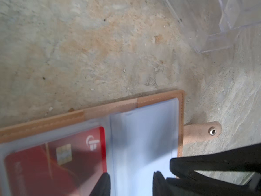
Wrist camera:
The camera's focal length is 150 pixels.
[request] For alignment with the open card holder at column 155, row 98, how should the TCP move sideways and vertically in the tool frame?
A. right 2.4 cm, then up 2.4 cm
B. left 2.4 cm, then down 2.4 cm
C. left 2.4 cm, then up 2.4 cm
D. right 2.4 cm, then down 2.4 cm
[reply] A
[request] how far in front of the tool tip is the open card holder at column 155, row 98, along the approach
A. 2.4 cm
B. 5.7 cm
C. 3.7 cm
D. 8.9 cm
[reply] B
